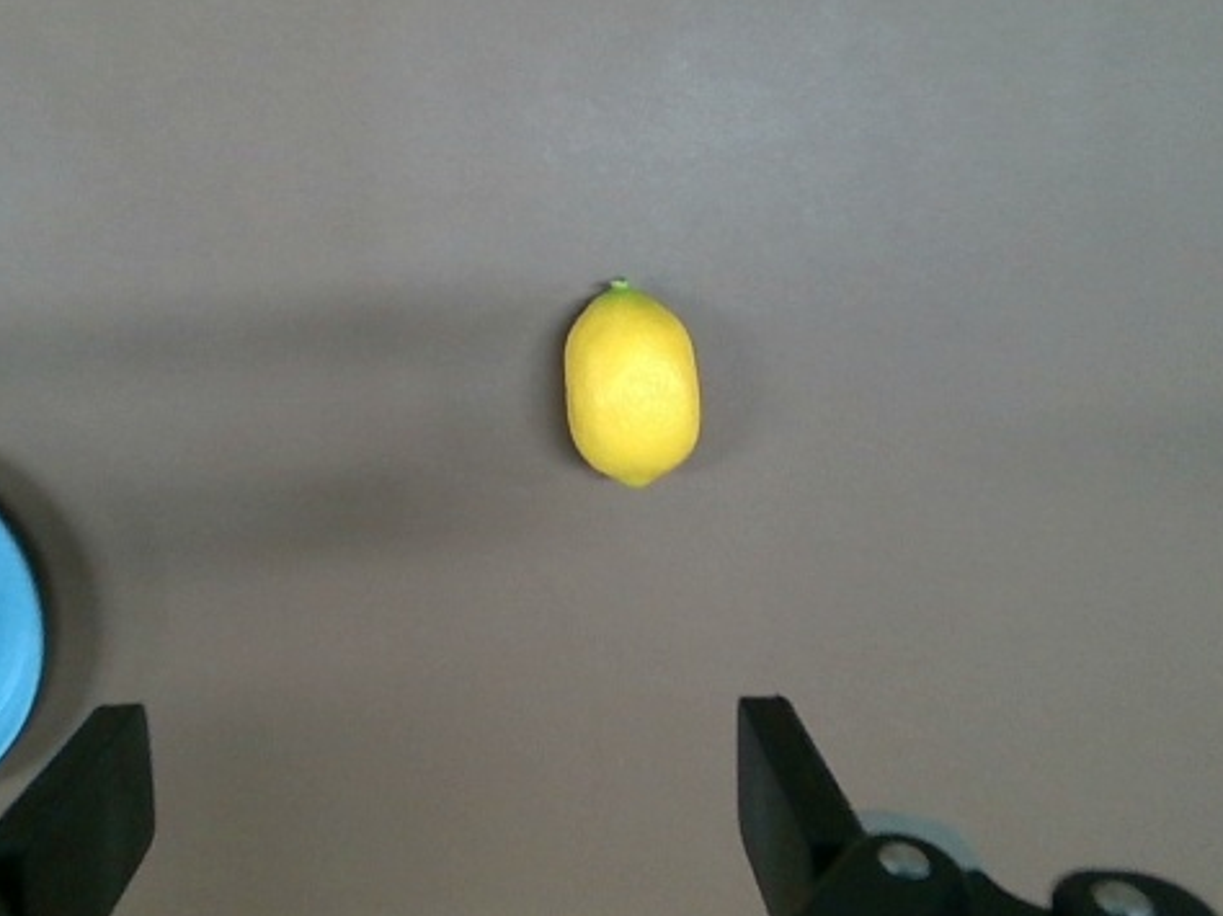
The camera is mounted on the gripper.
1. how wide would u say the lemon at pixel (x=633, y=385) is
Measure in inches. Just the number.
2.4
